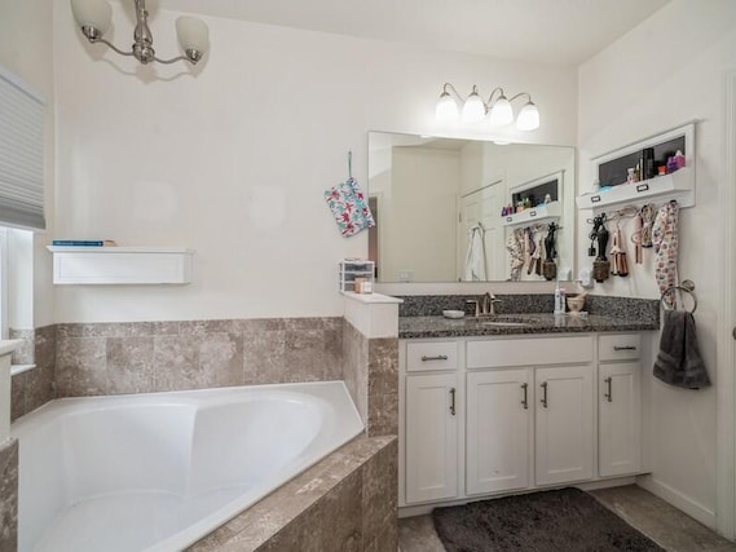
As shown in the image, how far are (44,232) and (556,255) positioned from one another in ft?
9.32

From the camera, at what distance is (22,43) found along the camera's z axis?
1497mm

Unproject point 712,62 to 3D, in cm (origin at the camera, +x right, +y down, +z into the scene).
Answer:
(156, -97, 164)

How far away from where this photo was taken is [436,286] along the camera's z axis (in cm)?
221

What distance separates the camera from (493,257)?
2.29 metres

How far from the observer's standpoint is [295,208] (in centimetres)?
198

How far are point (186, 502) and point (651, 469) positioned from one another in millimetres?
2298

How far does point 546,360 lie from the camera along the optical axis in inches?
70.5

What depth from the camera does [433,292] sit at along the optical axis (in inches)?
86.7

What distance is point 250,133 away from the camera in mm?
1917

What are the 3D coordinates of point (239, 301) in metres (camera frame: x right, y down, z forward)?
(-0.70, 0.14, 1.92)

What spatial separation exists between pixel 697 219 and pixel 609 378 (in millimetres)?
865

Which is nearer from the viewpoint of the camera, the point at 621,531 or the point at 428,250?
the point at 621,531

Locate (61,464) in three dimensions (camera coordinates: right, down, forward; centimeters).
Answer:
(-129, 79, 148)

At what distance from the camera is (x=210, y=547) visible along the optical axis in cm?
81

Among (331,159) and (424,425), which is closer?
(424,425)

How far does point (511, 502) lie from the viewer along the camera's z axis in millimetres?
1750

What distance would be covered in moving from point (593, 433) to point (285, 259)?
73.0 inches

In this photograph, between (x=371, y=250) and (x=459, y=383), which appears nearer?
(x=459, y=383)

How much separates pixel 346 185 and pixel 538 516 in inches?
74.7

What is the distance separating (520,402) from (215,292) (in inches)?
65.4
